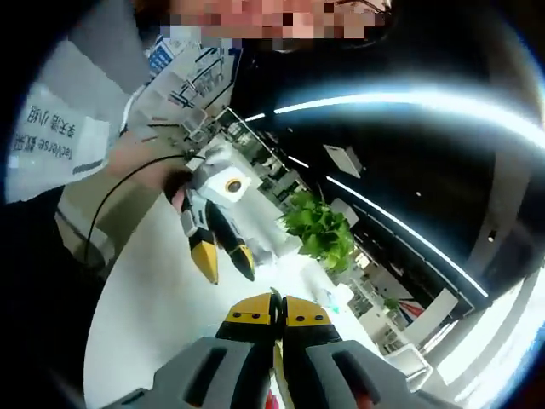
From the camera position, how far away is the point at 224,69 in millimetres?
2843

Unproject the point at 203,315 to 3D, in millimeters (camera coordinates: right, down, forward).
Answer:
(-121, 162, 224)

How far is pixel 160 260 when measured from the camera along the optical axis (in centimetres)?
23.7

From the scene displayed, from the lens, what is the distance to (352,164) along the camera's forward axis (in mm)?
3786

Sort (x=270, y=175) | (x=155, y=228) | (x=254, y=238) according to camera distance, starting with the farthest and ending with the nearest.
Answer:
(x=270, y=175) > (x=254, y=238) > (x=155, y=228)

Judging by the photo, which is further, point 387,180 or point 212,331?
point 387,180

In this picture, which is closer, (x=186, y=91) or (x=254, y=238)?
(x=254, y=238)

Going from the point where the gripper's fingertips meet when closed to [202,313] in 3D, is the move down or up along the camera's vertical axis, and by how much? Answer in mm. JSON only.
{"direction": "down", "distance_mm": 105}

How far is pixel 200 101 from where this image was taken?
11.759 ft

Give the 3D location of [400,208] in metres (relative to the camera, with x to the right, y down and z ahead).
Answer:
(2.682, -0.039, 3.447)

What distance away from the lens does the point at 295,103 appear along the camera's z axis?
3.870 m

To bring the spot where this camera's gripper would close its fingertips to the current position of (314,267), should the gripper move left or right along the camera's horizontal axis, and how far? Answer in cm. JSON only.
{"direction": "right", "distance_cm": 21.2}

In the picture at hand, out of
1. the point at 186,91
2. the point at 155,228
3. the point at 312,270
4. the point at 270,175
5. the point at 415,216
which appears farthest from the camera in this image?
the point at 270,175

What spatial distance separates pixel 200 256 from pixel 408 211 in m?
4.173

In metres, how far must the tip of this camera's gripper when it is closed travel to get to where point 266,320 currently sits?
0.055

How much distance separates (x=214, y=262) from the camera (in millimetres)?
191

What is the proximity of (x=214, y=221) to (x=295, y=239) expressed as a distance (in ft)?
1.613

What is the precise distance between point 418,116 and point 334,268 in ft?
7.412

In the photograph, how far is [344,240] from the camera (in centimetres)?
62.8

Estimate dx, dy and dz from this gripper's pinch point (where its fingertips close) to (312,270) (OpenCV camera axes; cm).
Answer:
(18.0, 31.6, 92.8)

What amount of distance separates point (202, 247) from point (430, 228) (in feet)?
13.463

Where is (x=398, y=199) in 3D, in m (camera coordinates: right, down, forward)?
(2.531, -0.222, 3.314)

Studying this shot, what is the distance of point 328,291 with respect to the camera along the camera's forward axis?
0.687 metres

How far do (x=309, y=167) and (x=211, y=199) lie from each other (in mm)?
5438

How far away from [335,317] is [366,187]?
4177 mm

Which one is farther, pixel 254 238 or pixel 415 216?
pixel 415 216

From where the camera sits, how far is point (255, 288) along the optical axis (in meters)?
0.413
